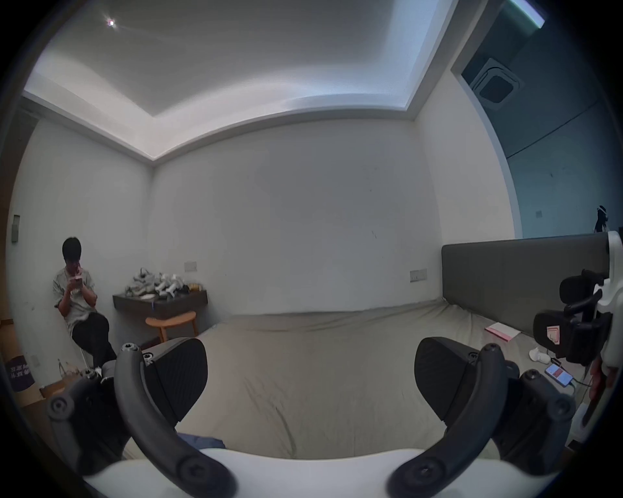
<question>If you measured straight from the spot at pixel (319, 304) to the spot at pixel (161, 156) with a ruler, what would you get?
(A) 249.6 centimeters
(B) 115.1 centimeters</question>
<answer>A</answer>
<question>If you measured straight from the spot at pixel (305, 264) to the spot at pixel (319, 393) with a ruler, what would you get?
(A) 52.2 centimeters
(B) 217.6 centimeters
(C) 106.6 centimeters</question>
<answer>C</answer>
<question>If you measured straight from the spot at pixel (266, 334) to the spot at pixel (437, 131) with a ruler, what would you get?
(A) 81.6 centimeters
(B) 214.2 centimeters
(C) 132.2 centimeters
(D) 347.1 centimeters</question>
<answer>B</answer>
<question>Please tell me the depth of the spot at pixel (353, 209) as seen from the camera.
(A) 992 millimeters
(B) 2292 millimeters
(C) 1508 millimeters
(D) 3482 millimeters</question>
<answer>C</answer>
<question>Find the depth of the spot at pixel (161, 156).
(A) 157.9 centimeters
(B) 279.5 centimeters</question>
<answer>A</answer>
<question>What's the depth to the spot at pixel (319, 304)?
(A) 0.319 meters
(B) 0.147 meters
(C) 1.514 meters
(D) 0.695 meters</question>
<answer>C</answer>
